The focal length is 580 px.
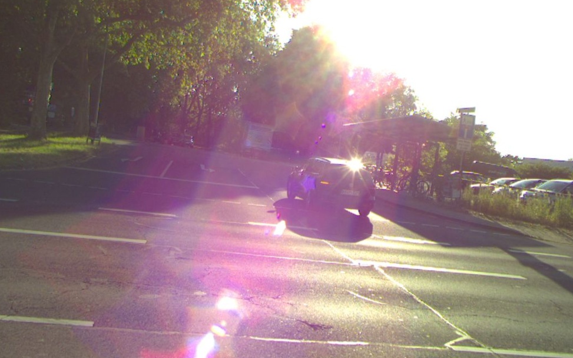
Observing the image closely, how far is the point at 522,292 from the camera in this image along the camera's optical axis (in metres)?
8.24

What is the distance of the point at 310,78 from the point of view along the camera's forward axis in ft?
183

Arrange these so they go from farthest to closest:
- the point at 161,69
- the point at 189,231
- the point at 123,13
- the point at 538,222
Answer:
1. the point at 161,69
2. the point at 123,13
3. the point at 538,222
4. the point at 189,231

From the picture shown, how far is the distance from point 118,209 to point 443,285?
6.88 meters

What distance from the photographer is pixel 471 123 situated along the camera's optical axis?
2189 centimetres

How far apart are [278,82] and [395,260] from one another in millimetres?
49021

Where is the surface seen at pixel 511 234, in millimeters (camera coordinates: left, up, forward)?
(-6593, -1555, 16848)

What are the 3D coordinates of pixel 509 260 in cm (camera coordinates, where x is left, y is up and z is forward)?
(-446, -156, 1151)

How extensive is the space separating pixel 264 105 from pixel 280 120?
7.28m

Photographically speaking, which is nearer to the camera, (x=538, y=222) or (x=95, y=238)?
(x=95, y=238)

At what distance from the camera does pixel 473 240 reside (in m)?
14.3

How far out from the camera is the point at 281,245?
32.1 ft

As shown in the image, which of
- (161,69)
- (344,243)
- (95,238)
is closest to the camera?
(95,238)

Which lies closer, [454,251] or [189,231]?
[189,231]

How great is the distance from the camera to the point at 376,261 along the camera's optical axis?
9.28 meters

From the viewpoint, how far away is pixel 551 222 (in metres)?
20.0

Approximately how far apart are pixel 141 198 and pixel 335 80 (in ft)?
140

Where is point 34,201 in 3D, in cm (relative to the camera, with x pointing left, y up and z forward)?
(499, -43, 1169)

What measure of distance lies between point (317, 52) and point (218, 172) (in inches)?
1217

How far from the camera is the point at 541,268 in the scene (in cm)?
1105

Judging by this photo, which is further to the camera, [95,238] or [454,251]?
[454,251]

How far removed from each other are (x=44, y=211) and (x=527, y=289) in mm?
8194

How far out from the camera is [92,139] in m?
31.8
